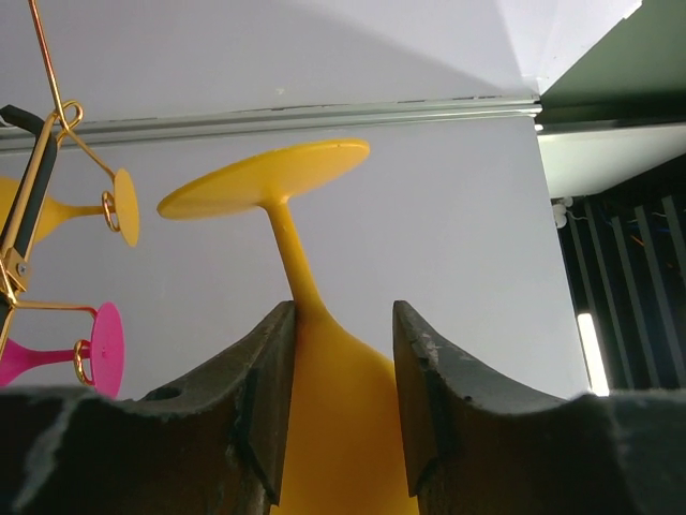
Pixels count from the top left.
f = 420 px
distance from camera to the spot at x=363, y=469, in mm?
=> Around 125 millimeters.
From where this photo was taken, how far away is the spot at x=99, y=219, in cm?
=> Its depth is about 67.2 centimeters.
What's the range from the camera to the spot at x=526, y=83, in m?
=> It's about 0.740 meters away.
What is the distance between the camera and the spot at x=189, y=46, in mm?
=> Close to 521 millimeters.
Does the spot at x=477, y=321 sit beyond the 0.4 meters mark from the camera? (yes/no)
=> yes
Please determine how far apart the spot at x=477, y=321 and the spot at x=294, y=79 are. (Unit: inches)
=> Around 19.4 inches, point to point.
